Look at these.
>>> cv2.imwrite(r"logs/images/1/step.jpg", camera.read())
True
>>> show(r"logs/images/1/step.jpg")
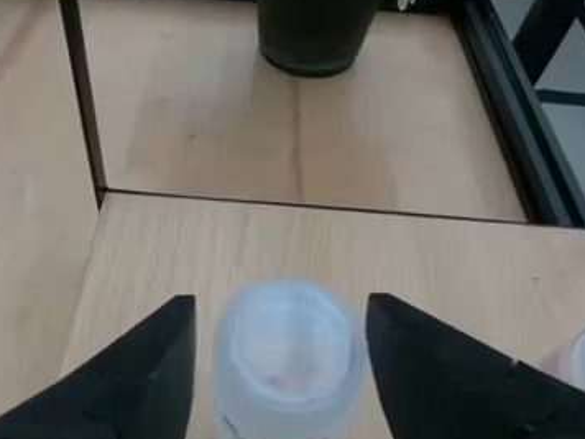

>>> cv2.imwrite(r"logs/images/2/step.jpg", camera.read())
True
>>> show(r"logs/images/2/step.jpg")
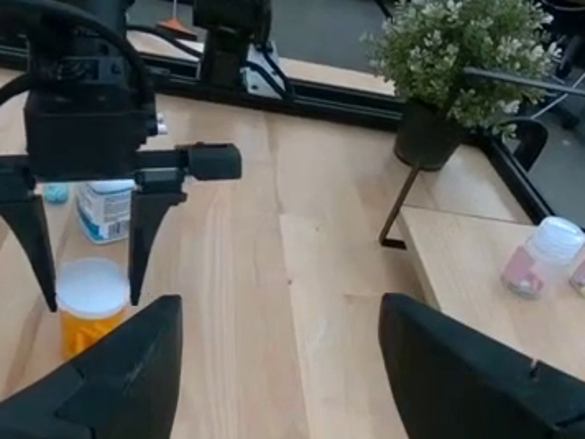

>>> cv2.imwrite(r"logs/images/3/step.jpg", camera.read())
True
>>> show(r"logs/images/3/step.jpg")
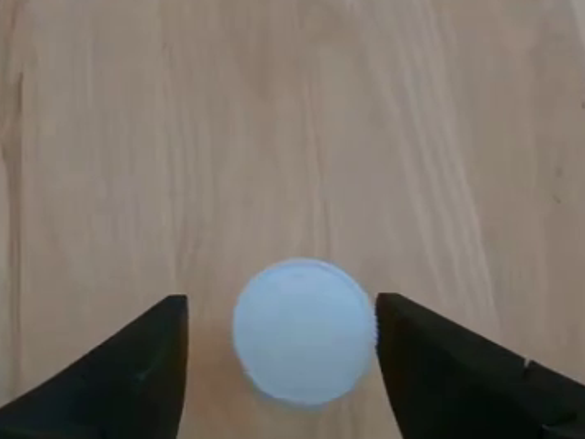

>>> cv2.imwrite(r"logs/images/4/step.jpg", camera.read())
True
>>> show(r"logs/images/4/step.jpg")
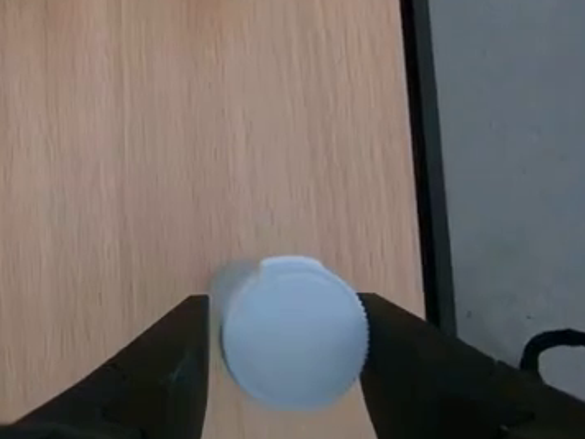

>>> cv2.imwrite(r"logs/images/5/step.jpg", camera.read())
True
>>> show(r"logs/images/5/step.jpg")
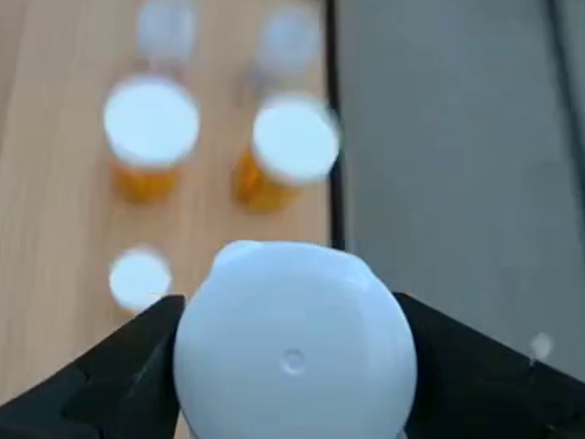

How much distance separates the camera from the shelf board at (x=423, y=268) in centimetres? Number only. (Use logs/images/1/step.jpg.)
19.9
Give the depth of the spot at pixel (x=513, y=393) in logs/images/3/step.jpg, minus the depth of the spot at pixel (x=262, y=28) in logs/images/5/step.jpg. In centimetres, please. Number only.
-29.5
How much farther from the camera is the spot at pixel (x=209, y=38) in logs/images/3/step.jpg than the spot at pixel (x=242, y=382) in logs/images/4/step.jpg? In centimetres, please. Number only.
7.8
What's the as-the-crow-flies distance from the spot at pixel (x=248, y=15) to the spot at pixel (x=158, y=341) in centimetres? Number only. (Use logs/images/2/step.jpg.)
57.5
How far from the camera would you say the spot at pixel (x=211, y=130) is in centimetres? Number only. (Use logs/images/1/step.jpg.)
29.5
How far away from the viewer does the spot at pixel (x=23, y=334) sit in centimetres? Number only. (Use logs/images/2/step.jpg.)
34.2
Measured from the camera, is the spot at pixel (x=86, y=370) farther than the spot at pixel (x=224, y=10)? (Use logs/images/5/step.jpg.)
No
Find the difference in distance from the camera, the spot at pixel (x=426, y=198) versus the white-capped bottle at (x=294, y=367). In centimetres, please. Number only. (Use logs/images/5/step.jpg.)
137.4
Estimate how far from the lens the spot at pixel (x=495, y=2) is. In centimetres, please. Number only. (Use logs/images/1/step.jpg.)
39.3
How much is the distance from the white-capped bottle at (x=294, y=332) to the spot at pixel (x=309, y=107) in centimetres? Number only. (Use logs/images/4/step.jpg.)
7.9
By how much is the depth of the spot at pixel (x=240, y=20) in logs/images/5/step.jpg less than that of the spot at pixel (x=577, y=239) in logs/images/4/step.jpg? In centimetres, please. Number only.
83.3
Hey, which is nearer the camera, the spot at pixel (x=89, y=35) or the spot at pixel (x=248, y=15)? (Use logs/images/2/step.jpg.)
spot at pixel (x=89, y=35)
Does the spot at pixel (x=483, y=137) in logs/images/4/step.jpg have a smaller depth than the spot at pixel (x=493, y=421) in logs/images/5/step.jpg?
No
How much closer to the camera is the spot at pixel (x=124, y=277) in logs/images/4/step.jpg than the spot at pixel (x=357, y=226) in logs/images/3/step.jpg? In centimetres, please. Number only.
2.4
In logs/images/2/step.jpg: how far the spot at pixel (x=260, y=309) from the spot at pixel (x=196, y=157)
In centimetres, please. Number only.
16.4
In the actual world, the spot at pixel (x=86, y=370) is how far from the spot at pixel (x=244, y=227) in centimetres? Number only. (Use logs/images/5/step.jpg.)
24.9
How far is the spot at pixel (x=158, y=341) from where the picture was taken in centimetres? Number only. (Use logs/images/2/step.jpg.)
8.0
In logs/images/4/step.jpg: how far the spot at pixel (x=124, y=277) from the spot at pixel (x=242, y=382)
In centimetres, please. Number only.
5.9
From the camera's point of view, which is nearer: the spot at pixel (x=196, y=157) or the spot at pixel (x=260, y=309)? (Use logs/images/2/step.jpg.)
spot at pixel (x=196, y=157)
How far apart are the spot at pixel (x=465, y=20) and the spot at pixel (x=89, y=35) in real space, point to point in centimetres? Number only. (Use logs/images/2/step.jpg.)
39.1
